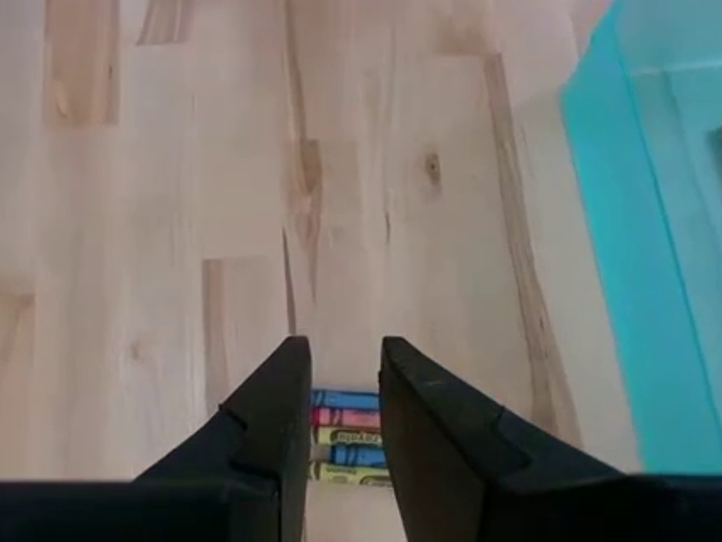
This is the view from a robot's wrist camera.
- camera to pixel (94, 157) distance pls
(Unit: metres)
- The depth is 0.288 metres.
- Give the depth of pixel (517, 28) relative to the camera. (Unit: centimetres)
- 33.1 centimetres from the camera.
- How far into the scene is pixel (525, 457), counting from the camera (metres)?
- The depth is 0.066 metres.
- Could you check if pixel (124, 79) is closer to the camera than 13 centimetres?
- no
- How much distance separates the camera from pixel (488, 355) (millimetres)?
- Estimated at 290 millimetres.
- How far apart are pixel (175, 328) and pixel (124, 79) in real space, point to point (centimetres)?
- Roughly 14.5 centimetres in a straight line.
